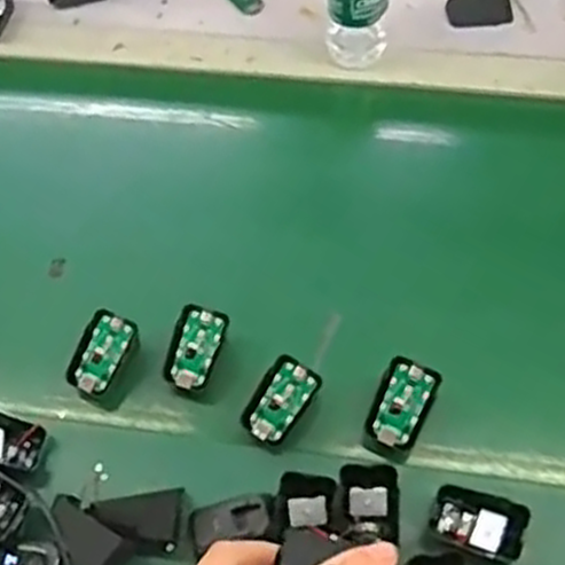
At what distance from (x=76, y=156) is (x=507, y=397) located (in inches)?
22.08

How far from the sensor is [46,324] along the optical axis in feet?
3.266

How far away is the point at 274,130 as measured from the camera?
0.983 m

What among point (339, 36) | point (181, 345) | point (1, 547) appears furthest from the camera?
point (339, 36)

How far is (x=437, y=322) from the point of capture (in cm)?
105.6

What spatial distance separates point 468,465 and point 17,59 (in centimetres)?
64.7

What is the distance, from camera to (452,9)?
963 millimetres

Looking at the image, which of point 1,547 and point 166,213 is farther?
point 166,213

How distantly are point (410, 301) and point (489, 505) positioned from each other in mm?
416

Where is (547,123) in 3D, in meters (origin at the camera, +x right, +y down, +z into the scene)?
(0.278, -0.168, 0.925)

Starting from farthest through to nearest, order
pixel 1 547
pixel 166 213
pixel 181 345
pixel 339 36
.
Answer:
1. pixel 166 213
2. pixel 339 36
3. pixel 181 345
4. pixel 1 547

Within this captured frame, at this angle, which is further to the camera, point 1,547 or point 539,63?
point 539,63

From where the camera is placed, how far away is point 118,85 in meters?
0.941

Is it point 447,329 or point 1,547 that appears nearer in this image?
point 1,547

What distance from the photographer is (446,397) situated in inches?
41.72

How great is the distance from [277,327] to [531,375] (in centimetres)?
30.3

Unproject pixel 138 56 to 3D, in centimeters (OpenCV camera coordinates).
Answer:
(-16.0, -25.0, 95.2)

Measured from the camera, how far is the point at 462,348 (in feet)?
3.444

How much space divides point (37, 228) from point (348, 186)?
14.19 inches

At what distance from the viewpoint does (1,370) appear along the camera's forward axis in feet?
3.223

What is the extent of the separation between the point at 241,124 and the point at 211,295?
221 mm

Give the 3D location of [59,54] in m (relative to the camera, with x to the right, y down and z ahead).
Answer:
(-0.251, -0.256, 0.963)

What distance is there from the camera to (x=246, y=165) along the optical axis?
1006 millimetres
